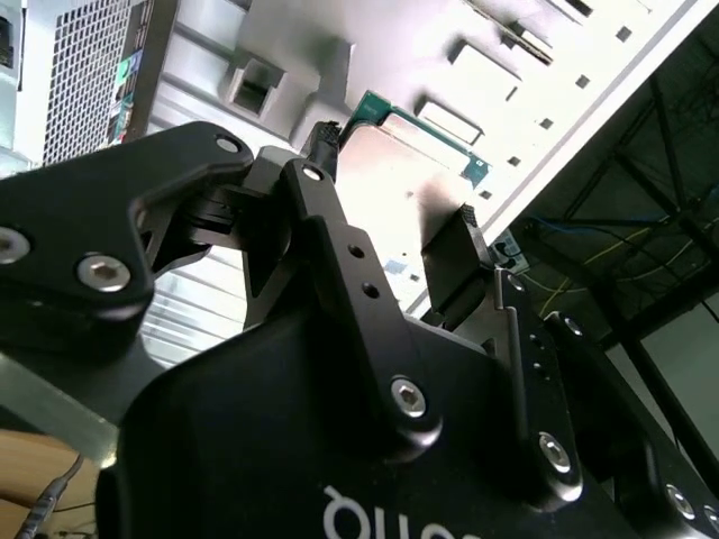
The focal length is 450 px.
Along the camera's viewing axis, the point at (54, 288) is 2.3 inches out.
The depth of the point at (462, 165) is 5.6 inches.
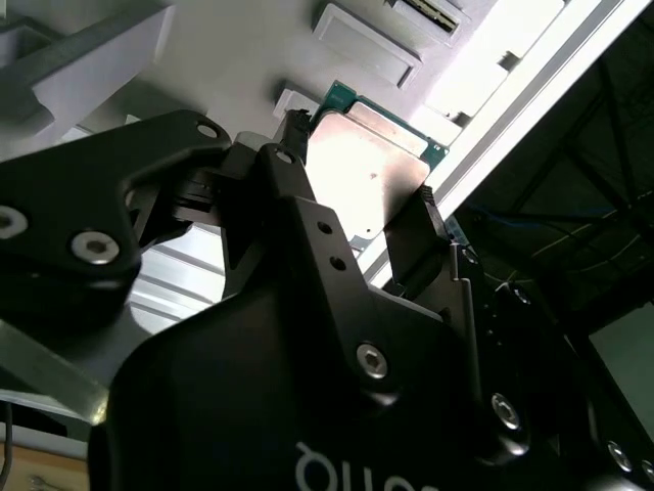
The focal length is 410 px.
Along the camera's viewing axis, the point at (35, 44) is 8.2 inches out.
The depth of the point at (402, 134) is 5.4 inches.
